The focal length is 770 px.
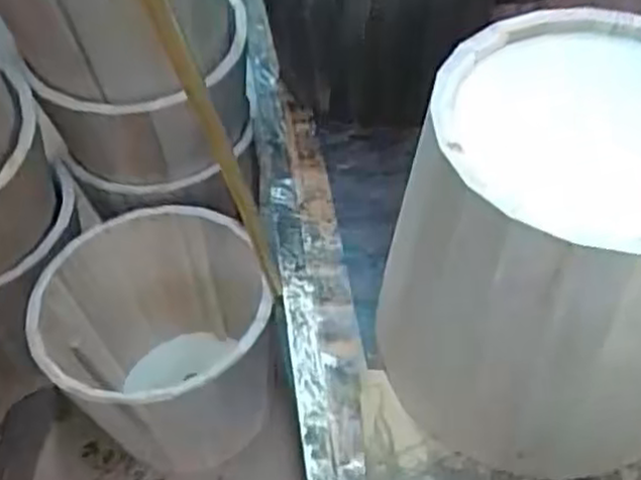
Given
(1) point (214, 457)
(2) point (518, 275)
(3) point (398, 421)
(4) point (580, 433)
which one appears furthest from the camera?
(1) point (214, 457)

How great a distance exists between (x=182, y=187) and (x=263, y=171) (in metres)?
0.200

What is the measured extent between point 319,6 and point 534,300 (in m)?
0.376

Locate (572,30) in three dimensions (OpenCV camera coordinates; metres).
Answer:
(0.140, -0.116, 0.423)

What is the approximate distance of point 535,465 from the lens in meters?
0.468

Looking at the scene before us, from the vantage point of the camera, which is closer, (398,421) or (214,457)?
(398,421)

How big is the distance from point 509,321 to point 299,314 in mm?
201

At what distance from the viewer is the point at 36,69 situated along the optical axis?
0.734 metres

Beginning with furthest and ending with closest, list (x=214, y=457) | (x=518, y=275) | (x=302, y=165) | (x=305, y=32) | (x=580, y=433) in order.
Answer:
(x=214, y=457) > (x=305, y=32) > (x=302, y=165) > (x=580, y=433) > (x=518, y=275)

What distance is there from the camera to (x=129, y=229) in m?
0.827

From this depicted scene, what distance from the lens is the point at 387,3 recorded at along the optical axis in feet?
1.968

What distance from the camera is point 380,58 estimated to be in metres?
0.698

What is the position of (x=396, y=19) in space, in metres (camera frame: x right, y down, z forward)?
(0.062, -0.178, 0.626)

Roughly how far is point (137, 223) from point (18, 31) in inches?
8.51

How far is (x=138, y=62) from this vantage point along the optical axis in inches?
26.56

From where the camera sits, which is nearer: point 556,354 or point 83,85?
point 556,354

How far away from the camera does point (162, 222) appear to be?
81.2cm

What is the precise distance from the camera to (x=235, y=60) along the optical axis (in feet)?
2.584

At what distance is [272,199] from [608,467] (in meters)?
0.322

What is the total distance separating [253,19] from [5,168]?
0.895 ft

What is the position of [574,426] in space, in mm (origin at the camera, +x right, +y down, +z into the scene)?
(149, 109, 438)

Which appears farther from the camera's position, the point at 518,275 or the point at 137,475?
the point at 137,475

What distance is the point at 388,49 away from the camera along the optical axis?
682 mm
